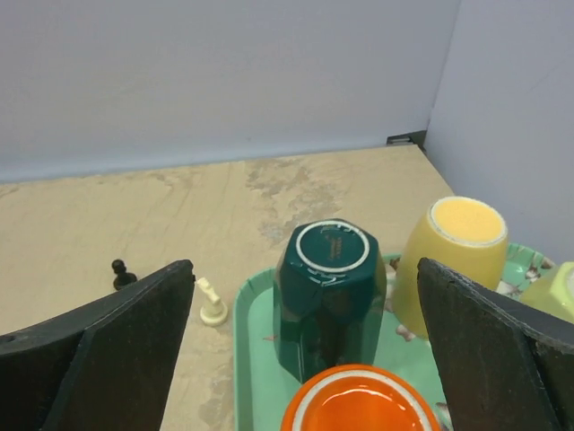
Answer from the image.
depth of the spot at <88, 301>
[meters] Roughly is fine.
0.36 meters
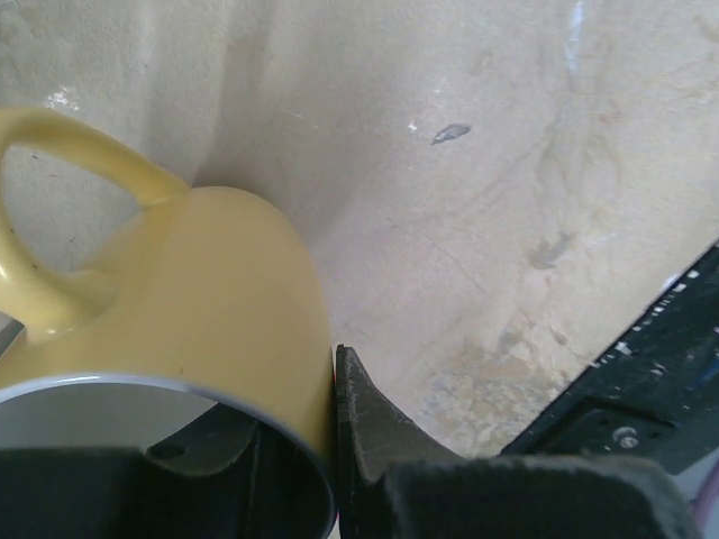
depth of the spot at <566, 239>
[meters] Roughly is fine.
0.22 meters
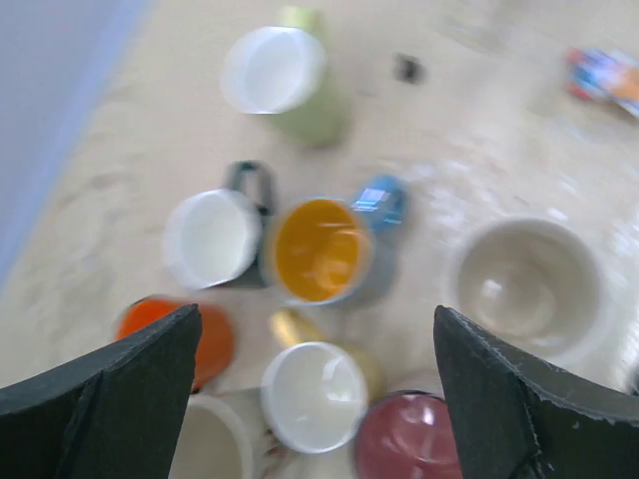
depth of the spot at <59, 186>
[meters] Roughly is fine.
0.61 meters
